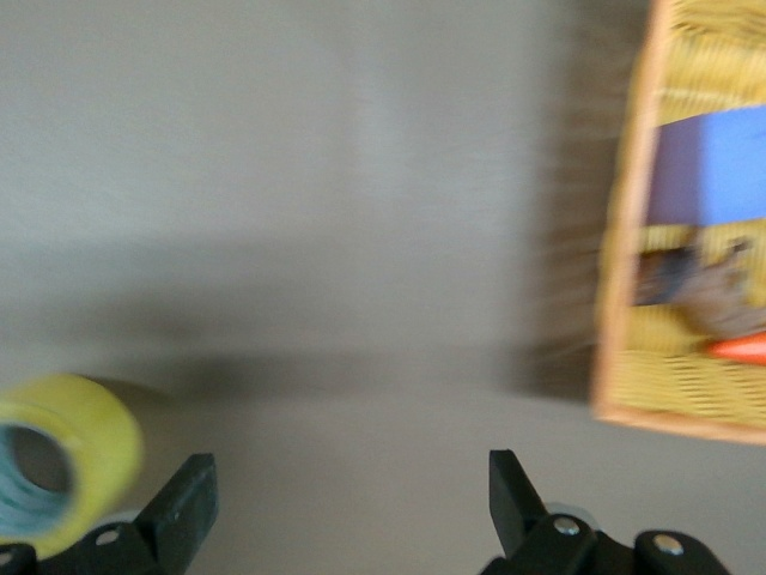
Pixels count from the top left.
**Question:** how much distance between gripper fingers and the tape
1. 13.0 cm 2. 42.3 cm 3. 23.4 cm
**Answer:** 3

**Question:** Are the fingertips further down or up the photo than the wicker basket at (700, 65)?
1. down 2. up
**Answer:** 1

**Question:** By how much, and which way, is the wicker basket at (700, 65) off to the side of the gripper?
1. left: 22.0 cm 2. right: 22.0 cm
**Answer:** 2

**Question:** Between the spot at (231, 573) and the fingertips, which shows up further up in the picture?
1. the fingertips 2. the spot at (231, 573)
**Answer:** 1

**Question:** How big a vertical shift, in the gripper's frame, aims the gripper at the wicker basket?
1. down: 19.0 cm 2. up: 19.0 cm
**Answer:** 2

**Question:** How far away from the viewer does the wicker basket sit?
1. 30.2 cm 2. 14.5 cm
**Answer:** 1

